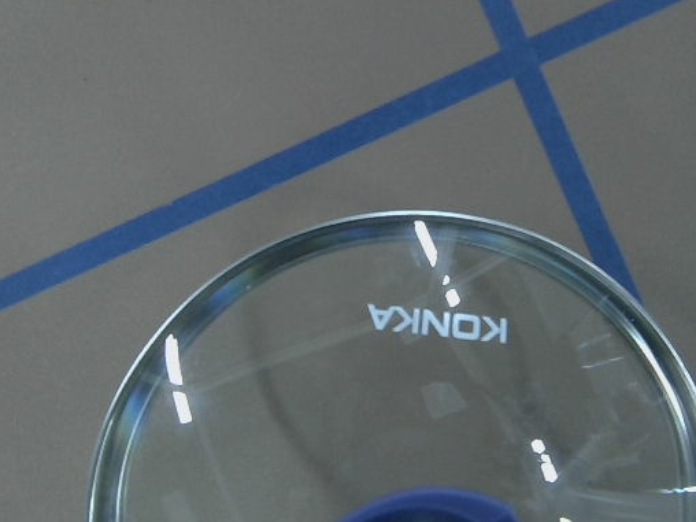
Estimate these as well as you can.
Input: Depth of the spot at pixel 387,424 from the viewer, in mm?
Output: 239 mm
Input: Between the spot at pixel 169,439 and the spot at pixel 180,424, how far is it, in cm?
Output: 0.6 cm
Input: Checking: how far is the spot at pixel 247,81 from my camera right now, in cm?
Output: 23.9 cm
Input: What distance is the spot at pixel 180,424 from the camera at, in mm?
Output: 241 mm
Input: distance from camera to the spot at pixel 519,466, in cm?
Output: 23.0 cm
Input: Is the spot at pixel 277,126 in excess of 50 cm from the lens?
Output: no
